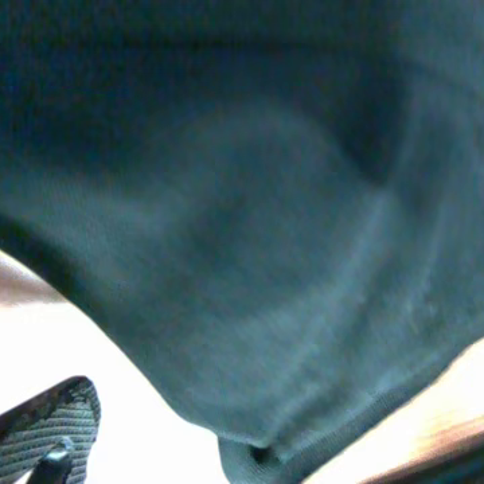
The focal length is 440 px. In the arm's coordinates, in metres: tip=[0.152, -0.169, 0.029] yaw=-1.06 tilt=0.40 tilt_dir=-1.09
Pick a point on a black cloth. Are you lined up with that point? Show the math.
Black cloth: at (291, 176)
Where the gripper would land: (249, 301)
Offset right in the picture ≈ 0.015 m
Offset up in the picture ≈ 0.034 m
Picture right, in the arm's axes = (cos(yaw), sin(yaw)) = (cos(-1.06), sin(-1.06)) = (0.489, -0.872)
Picture up, in the arm's axes = (-sin(yaw), cos(yaw)) = (0.872, 0.489)
Move = offset right · picture right + offset up · picture up = 0.015 · (0.489, -0.872) + 0.034 · (0.872, 0.489) = (0.037, 0.004) m
New position = tip + move = (0.152, -0.169) + (0.037, 0.004) = (0.189, -0.165) m
Length of the move = √(0.037² + 0.004²) = 0.037 m
Lined up (within 0.02 m)? 0.037 ≥ 0.02, so no
